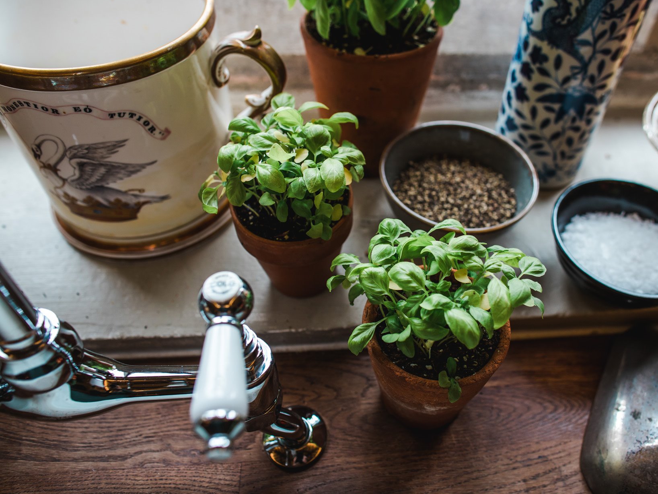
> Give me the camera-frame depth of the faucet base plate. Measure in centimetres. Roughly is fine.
44cm.
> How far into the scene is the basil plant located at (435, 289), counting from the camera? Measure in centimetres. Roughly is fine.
37cm.
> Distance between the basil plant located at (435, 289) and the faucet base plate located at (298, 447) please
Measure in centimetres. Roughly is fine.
16cm.
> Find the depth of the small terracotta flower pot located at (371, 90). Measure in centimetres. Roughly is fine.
51cm.
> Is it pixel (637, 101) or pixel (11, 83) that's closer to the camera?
Pixel (11, 83).
